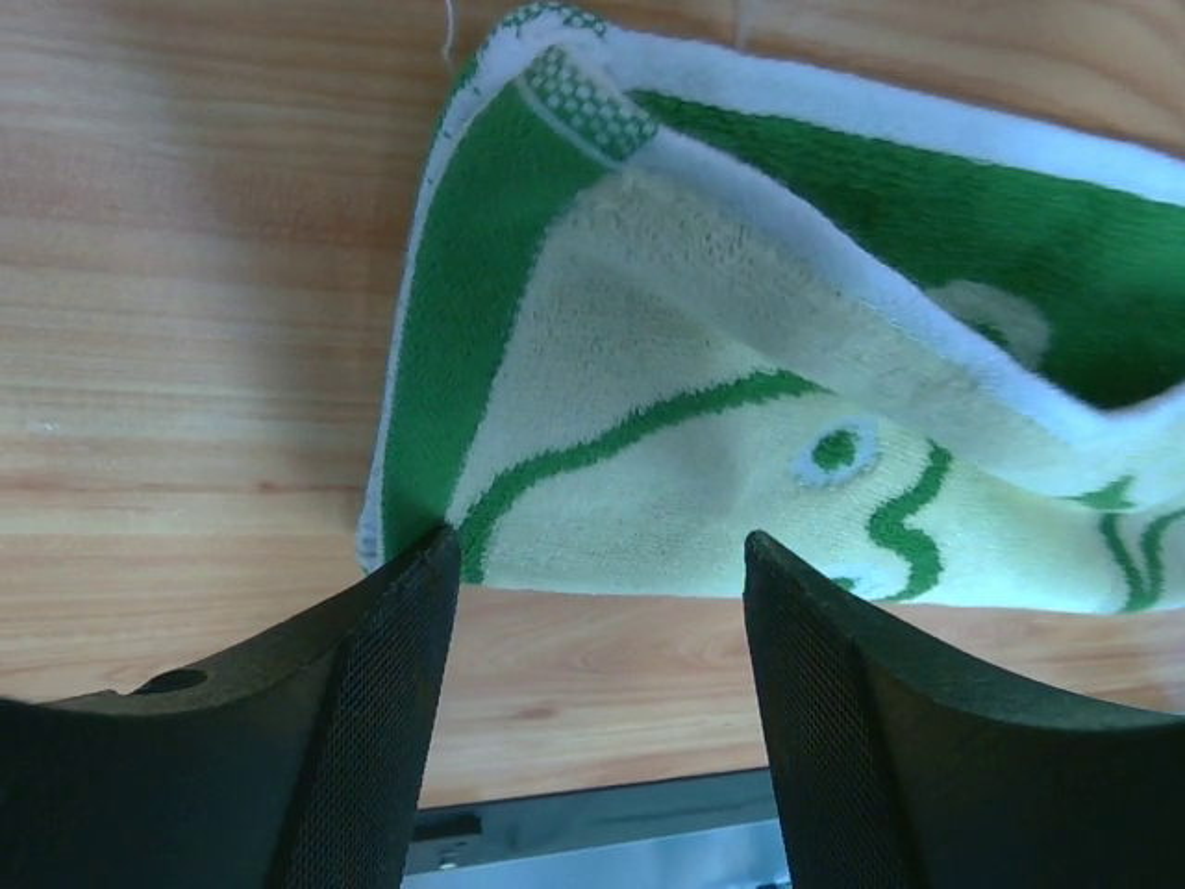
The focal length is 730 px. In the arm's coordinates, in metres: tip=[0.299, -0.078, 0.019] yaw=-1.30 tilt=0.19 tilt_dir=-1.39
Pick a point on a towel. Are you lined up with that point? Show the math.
Towel: at (726, 295)
Spot straight below the gripper: (595, 530)
Error right in the picture ≈ 0.020 m
Error up in the picture ≈ 0.062 m
Picture right, in the arm's axes = (cos(yaw), sin(yaw)) = (cos(-1.30), sin(-1.30)) = (0.267, -0.964)
Picture up, in the arm's axes = (-sin(yaw), cos(yaw)) = (0.964, 0.267)
Move = error right * picture right + error up * picture up = 0.020 * (0.267, -0.964) + 0.062 * (0.964, 0.267) = (0.065, -0.003) m
New position = tip + move = (0.299, -0.078) + (0.065, -0.003) = (0.364, -0.081) m
Distance to move = sqrt(0.065^2 + (-0.003)^2) = 0.065 m
Lined up (within 0.02 m)? 0.065 >= 0.02, so no
